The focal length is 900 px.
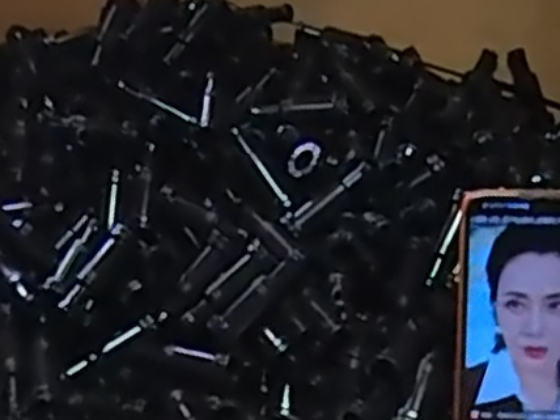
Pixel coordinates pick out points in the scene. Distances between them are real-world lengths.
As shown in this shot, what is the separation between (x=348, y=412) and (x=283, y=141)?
18.3 centimetres

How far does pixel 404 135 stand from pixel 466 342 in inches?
8.19

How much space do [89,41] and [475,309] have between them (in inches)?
14.63

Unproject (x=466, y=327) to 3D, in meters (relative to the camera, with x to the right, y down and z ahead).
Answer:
(0.095, 0.060, 0.458)

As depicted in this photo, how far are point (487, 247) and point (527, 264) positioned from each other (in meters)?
0.022

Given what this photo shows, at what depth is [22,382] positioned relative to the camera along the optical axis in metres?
0.515

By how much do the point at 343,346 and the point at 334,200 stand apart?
3.76 inches

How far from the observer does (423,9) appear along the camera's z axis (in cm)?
71.5

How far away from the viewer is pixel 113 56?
66.4 centimetres

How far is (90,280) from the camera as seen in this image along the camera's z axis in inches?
21.12

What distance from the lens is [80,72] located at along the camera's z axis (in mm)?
657

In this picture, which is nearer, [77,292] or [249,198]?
[77,292]

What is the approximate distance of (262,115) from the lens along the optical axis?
622 mm

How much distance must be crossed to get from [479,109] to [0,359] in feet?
1.245

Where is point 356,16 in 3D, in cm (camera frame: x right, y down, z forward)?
(6.1, -15.4, 72.1)

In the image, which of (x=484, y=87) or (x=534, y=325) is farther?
(x=484, y=87)

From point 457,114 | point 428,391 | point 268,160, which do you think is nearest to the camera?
point 428,391

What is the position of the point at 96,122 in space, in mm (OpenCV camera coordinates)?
(-127, -61, 632)

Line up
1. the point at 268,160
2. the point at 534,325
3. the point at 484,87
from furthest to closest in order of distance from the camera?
the point at 484,87 → the point at 268,160 → the point at 534,325

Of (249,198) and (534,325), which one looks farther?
(249,198)

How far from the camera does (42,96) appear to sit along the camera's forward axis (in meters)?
0.645

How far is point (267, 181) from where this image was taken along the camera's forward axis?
58.4 cm

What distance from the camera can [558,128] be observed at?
2.389ft
